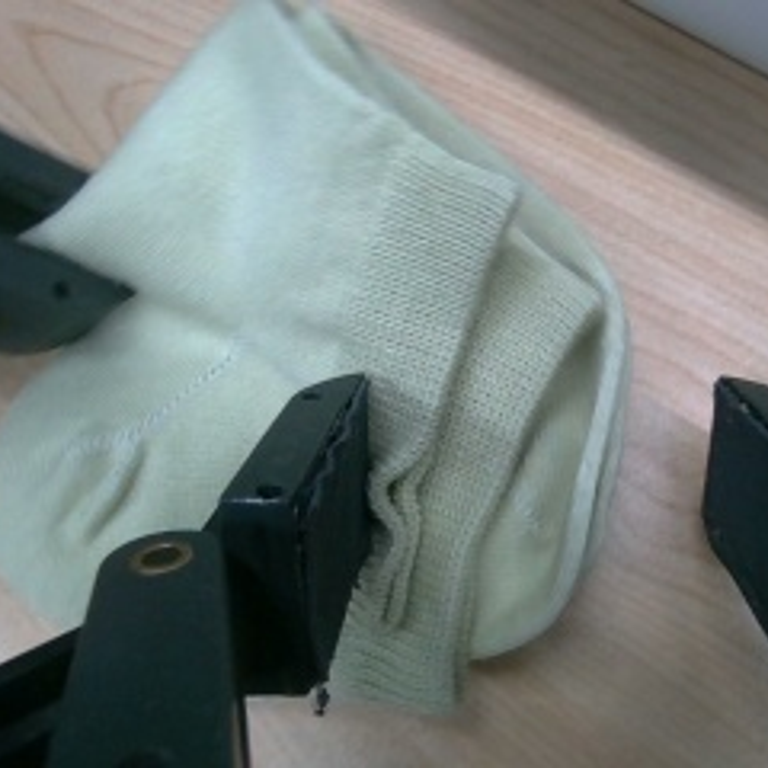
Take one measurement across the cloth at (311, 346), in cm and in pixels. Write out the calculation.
Real size ≈ 7.3 cm
Endpoints: (132, 300), (618, 426)
Apparent size = √((618 - 132)² + (426 - 300)²) = 502 px
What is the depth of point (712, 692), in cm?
10.5
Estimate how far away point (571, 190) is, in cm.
13.1
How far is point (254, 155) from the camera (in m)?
0.10
